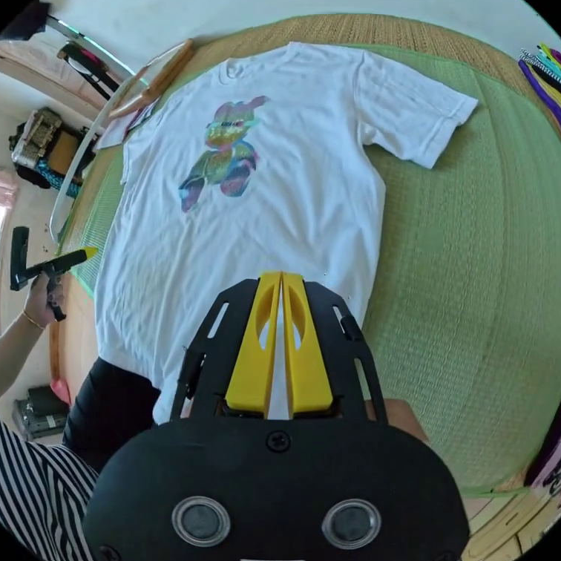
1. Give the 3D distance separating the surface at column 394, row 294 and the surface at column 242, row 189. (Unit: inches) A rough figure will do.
Approximately 10 inches.
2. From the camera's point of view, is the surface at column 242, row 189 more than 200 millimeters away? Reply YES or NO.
YES.
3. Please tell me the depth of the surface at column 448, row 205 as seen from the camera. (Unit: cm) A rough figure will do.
Depth: 20 centimeters.
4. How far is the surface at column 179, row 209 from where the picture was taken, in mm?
Looks like 357 millimeters.
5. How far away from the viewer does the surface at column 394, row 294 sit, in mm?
Its depth is about 218 millimeters.
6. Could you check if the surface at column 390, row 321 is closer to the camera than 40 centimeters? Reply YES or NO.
YES.
